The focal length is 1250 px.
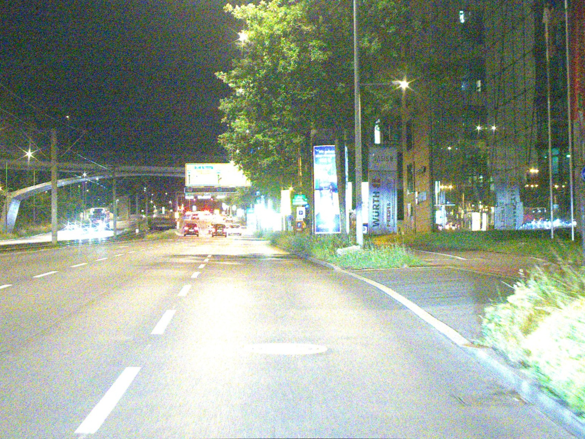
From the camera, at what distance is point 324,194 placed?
191ft

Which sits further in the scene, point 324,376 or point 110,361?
point 110,361

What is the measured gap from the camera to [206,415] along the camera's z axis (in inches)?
349

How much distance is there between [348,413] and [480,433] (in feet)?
3.60

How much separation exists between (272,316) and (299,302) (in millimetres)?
2363

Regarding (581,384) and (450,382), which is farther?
(450,382)

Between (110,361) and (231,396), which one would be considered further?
(110,361)

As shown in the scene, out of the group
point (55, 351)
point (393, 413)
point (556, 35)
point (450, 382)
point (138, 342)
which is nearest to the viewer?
point (393, 413)

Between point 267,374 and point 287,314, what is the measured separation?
564 centimetres

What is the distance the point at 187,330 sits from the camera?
14.5 metres

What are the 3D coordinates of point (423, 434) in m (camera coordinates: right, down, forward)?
(0.86, 1.39, 8.20)

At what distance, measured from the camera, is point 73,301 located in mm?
18570

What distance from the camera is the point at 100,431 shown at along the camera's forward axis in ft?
26.9

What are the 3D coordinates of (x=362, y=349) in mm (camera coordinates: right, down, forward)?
(717, 1320, 12861)

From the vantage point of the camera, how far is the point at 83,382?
10150 mm

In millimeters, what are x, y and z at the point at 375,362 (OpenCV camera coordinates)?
(782, 1331, 11765)

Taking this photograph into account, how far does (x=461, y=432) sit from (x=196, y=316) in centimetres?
814

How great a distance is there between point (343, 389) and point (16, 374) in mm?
2796

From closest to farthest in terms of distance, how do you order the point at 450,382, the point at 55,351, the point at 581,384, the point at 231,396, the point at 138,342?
the point at 581,384, the point at 231,396, the point at 450,382, the point at 55,351, the point at 138,342

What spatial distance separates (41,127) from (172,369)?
68.3 metres

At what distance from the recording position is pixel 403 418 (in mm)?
8730

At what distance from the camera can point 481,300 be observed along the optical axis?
57.5 ft

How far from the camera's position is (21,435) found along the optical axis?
8.04m
